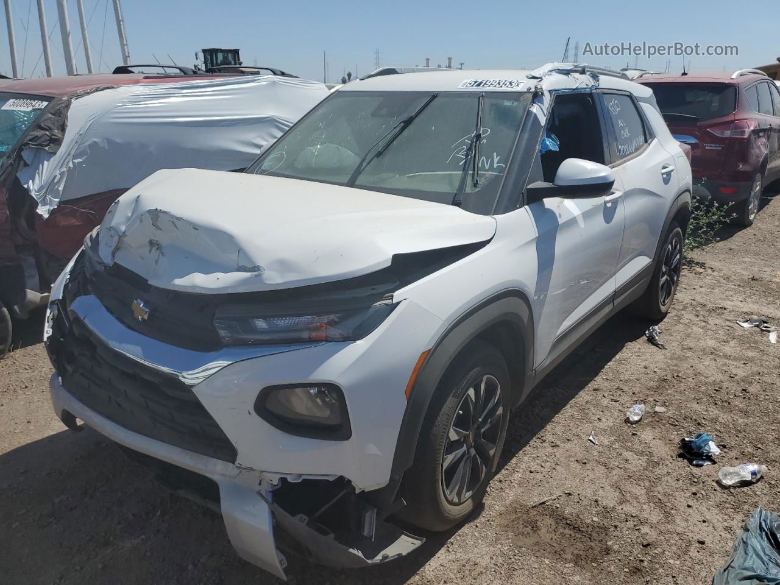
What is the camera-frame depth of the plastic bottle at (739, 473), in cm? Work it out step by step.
Edges: (717, 477), (766, 471)
Real size across the line of sight ≈ 24.8 cm
Size in the image = √((766 - 717)² + (477 - 471)²) = 49 px
Focal length ≈ 640 px
Depth = focal length × real size / size in the image = 640 × 24.8 / 49 = 323.9 cm
